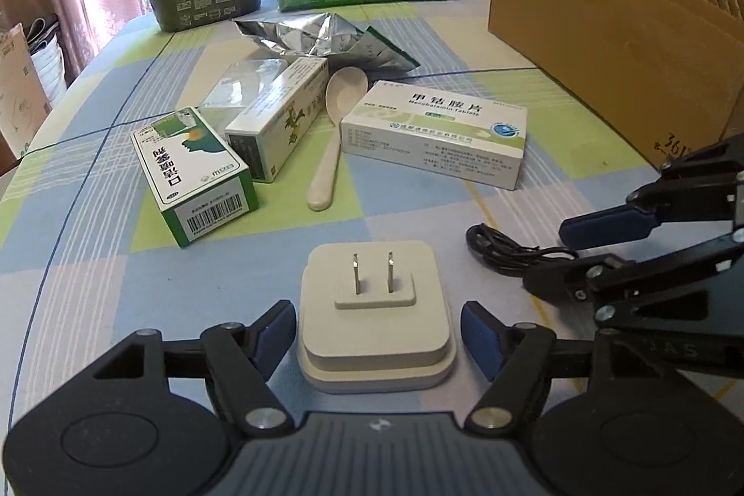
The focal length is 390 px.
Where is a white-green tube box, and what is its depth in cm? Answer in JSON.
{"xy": [275, 120], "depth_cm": 23.3}
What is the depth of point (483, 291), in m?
0.183
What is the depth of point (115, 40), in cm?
49.3
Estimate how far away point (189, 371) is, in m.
0.088
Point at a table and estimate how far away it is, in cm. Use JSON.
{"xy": [103, 277], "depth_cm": 18.5}
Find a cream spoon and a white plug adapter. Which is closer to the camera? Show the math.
Cream spoon: pixel (324, 177), depth ≈ 23.8 cm
White plug adapter: pixel (374, 323), depth ≈ 13.3 cm
Comparison: 13.3 < 23.8
Answer: white plug adapter
